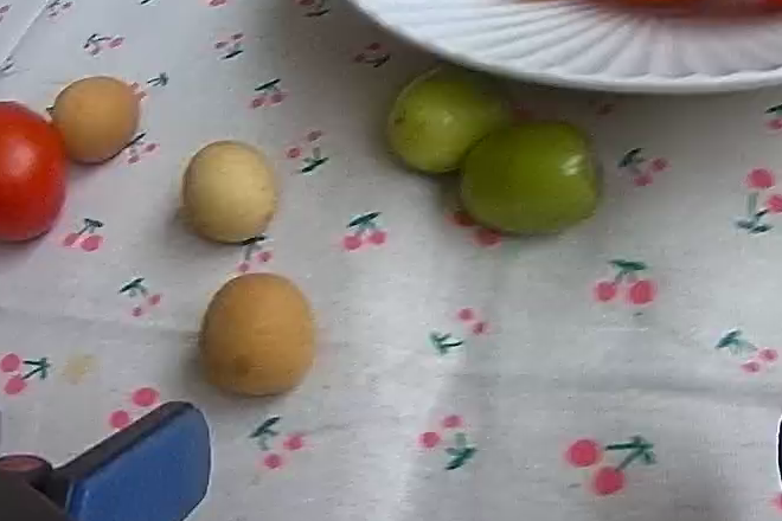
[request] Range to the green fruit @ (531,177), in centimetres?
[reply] The green fruit @ (531,177) sits about 20.3 centimetres away.
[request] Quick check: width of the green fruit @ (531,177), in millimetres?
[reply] I'd estimate 33 millimetres.
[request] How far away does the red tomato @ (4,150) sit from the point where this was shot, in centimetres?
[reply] Maybe 21.5 centimetres.
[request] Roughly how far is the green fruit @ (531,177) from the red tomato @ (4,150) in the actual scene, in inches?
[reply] 5.6 inches
